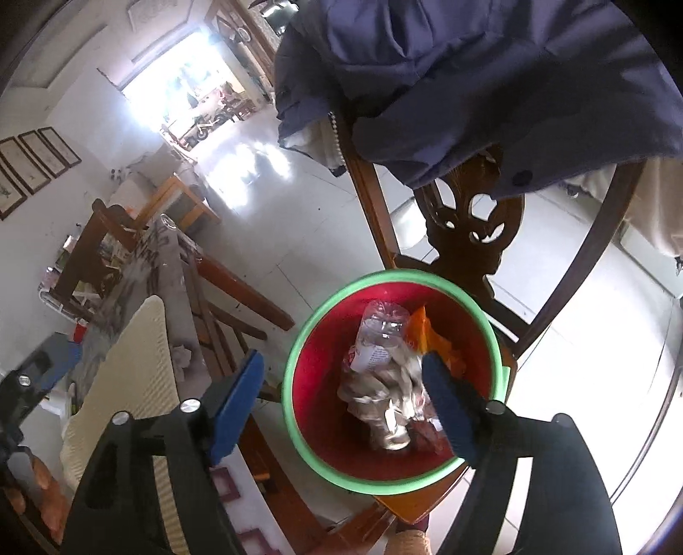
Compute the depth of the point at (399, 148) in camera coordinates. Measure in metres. 0.254 m
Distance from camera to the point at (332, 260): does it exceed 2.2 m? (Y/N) N
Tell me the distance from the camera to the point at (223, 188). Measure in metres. 2.366 m
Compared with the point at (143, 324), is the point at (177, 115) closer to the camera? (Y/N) N
